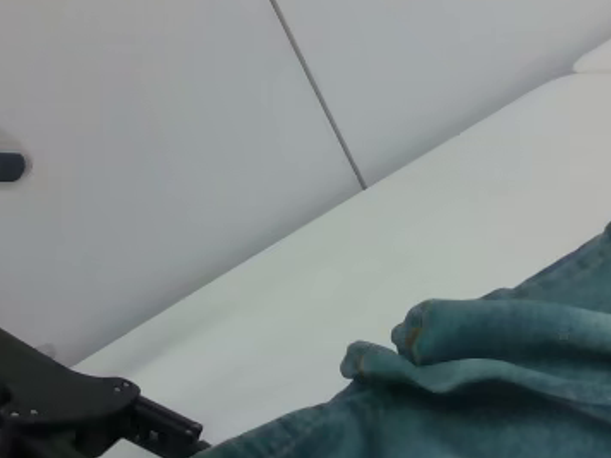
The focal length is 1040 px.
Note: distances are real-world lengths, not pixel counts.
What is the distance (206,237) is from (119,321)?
102mm

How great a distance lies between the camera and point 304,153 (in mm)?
886

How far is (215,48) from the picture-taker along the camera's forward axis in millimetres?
843

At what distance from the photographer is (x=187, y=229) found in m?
0.867

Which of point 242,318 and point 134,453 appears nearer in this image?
point 134,453

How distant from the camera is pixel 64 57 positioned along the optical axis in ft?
2.642

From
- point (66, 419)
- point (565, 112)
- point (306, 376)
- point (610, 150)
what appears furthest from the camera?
point (565, 112)

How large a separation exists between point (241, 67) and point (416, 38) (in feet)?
0.506

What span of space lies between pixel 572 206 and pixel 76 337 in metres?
0.422

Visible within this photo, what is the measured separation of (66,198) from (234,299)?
164 mm

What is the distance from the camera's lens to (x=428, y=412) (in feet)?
1.578

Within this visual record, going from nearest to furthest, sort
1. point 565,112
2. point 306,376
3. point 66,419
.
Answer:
point 66,419 → point 306,376 → point 565,112

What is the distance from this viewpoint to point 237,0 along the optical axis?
33.09 inches

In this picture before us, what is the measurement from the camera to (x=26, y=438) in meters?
0.450

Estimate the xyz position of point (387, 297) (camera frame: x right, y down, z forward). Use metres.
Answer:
(0.051, 0.043, 0.651)

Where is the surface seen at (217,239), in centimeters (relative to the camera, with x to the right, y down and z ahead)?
(-7.5, 0.9, 87.6)

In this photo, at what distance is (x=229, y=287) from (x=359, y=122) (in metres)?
0.188

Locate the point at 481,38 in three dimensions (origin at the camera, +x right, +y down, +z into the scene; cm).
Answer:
(15.0, -16.3, 91.3)

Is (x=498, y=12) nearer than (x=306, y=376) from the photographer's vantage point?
No

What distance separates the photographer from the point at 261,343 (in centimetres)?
68.1

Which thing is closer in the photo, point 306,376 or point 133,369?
point 306,376

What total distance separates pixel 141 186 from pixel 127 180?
0.012m

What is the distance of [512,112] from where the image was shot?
889 millimetres
